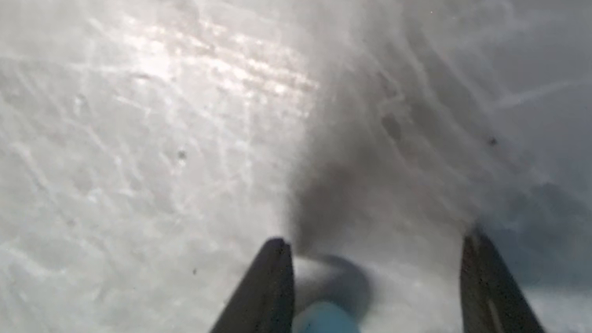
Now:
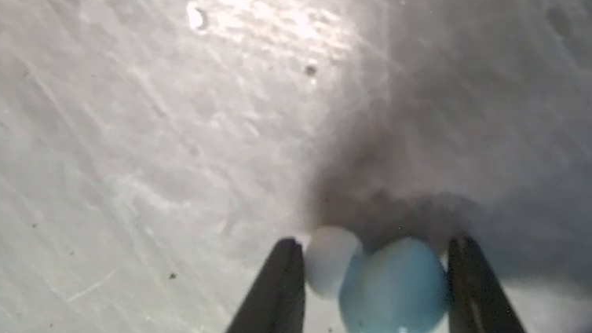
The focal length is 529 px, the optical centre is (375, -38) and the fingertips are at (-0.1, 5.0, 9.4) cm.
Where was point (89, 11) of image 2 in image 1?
out of view
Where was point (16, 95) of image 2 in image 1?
out of view
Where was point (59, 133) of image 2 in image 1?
out of view
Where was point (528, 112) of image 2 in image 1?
[368, 201]
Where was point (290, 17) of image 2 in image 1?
[163, 108]
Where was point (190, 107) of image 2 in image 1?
[69, 182]
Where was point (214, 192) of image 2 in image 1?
[90, 261]
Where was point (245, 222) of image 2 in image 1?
[118, 290]
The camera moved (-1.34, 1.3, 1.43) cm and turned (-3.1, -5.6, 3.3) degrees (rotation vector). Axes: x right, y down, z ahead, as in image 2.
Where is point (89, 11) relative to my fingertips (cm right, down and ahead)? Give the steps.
In image 1: out of view, so can't triangulate
Estimated depth ~ 9.4 cm
Right of the camera = (x - centre x) * depth / focal length = (89 - 375) * 9.4 / 529 = -5.1 cm
Down from the camera = (y - centre y) * depth / focal length = (11 - (-38)) * 9.4 / 529 = 0.9 cm
From the fingertips = (right, down, depth) - fingertips = (-5.1, 0.9, 9.4) - (-0.1, 5.0, 9.4) = (-5.0, -4.1, 0.0) cm
Between the fingers? no
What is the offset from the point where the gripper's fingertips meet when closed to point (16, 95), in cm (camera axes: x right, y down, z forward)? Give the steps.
In image 1: out of view, so can't triangulate
Estimated depth ~ 10.5 cm
Right of the camera = (x - centre x) * depth / focal length = (16 - 375) * 10.5 / 529 = -7.1 cm
Down from the camera = (y - centre y) * depth / focal length = (95 - (-38)) * 10.5 / 529 = 2.6 cm
From the fingertips = (right, down, depth) - fingertips = (-7.1, 2.6, 10.5) - (-0.1, 5.0, 9.4) = (-7.0, -2.4, 1.1) cm
Between the fingers? no
